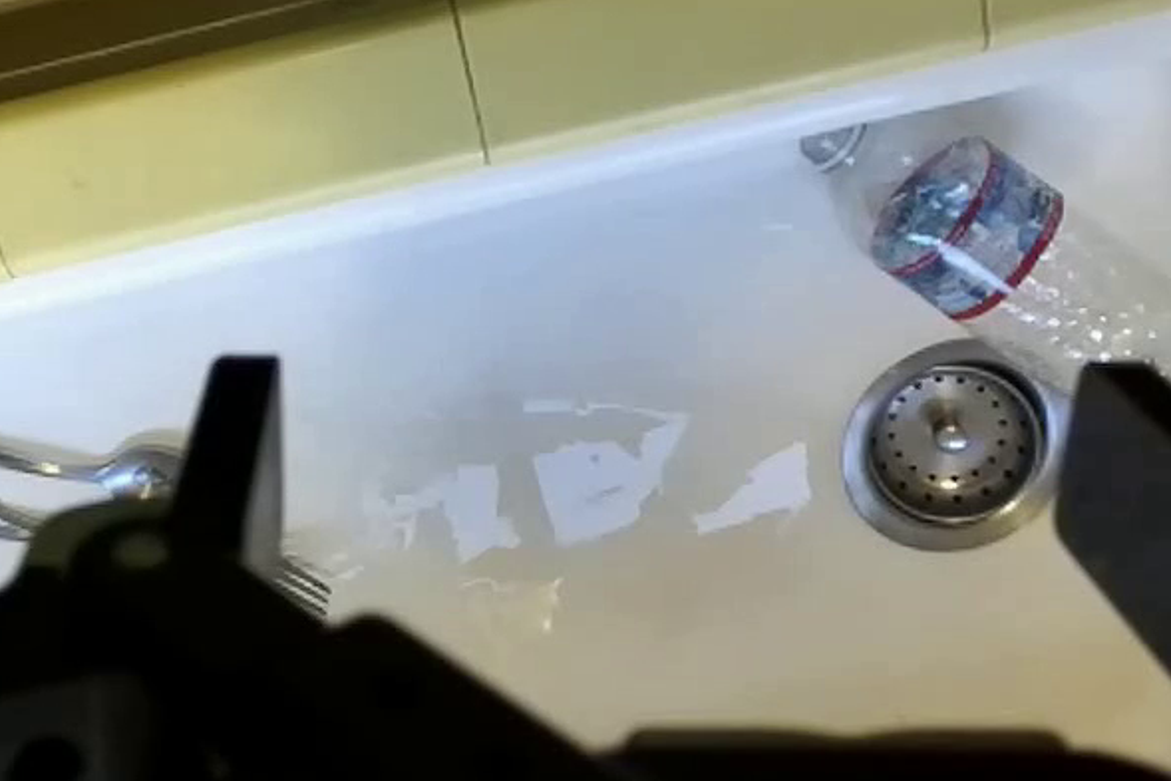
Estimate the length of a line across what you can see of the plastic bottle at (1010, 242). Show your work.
Real size ≈ 6.7 cm
Endpoints: (957, 318), (1050, 187)
Apparent size = sqrt((1050 - 957)^2 + (318 - 187)^2) = 161 px
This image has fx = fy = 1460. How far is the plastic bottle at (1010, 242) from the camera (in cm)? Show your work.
Distance = focal length * real size / apparent size = 1460 * 6.7 / 161 = 60.8 cm
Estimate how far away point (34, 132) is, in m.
0.44
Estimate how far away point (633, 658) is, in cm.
72.9
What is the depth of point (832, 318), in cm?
67.4
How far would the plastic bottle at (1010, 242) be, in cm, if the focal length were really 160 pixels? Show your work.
Distance = focal length * real size / apparent size = 160 * 6.7 / 161 = 6.7 cm
